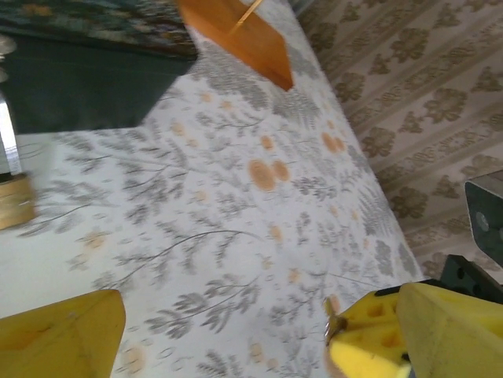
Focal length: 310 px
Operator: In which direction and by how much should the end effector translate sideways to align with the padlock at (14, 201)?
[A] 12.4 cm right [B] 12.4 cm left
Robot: B
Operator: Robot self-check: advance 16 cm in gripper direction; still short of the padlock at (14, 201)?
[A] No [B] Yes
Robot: A
